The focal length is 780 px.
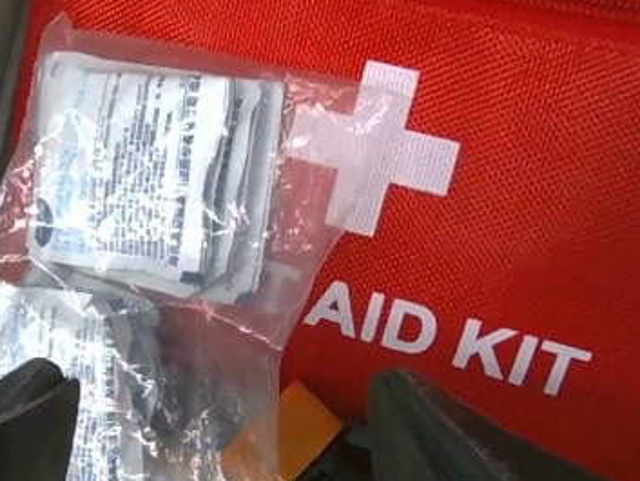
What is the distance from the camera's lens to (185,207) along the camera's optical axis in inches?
6.82

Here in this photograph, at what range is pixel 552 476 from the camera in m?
0.09

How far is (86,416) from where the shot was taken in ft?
0.57

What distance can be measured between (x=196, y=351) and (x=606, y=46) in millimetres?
107

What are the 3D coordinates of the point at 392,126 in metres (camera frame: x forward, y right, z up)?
(0.170, 0.015, 0.024)

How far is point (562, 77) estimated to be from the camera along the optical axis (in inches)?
6.52

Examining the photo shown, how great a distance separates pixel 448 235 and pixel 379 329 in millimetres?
26

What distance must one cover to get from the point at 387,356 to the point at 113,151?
0.08 meters

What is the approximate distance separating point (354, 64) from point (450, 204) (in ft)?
0.12

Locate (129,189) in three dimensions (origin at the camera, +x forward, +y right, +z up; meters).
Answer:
(0.173, -0.043, 0.011)

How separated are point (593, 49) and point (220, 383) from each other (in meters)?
0.11

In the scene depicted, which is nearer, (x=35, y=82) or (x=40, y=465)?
(x=40, y=465)

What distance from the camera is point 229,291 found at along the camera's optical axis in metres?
0.18

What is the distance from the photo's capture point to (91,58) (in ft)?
0.57

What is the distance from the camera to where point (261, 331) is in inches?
7.07

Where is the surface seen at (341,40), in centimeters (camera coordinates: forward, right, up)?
(17.2, 0.4, 4.3)

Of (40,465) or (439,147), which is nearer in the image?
(40,465)

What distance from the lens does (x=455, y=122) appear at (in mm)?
170

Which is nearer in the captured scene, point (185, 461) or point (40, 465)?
point (40, 465)

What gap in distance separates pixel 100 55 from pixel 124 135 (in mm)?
21

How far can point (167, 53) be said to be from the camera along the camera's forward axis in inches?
7.01
